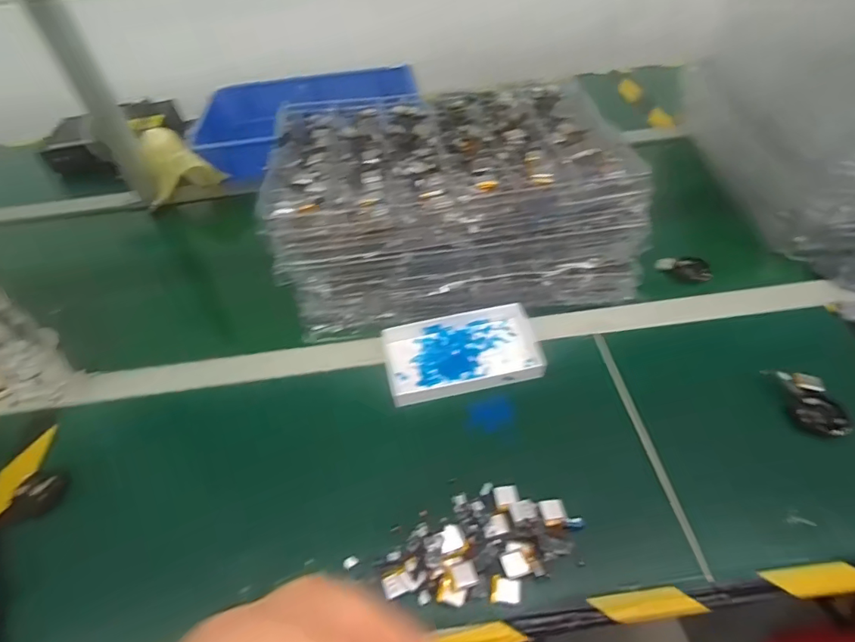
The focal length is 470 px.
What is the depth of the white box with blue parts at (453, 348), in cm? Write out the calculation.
Opposite edges: (385, 369), (536, 338)
Real span ≈ 18.9 cm
Span in the image = √((536 − 385)² + (369 − 338)²) = 154 px
Distance = focal length × real span / span in the image = 470 × 18.9 / 154 = 57.7 cm
